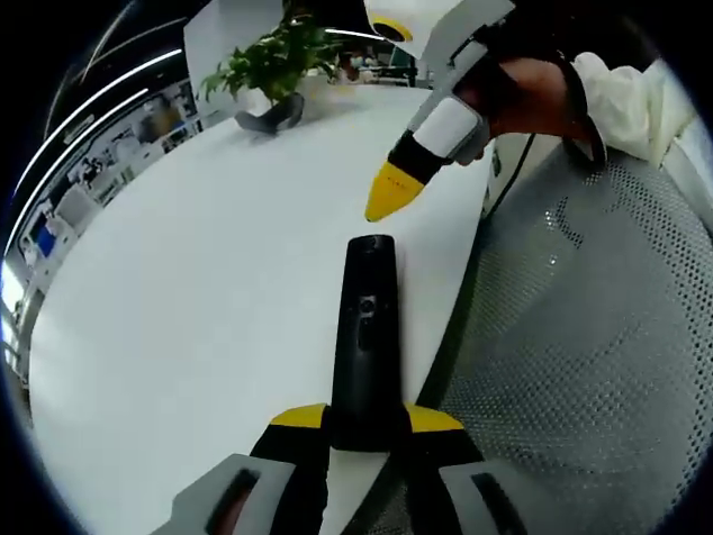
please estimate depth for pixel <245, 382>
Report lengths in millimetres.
131 mm from the camera.
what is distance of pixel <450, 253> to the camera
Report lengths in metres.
Somewhere near 0.189 m.
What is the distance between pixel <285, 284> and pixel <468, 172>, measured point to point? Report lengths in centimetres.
Somewhere around 28.2 cm.
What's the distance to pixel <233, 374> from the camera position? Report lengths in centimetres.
Roughly 13.4 cm from the viewpoint.
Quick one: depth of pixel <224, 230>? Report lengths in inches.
Maybe 9.3 in.
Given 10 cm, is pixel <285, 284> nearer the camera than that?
no
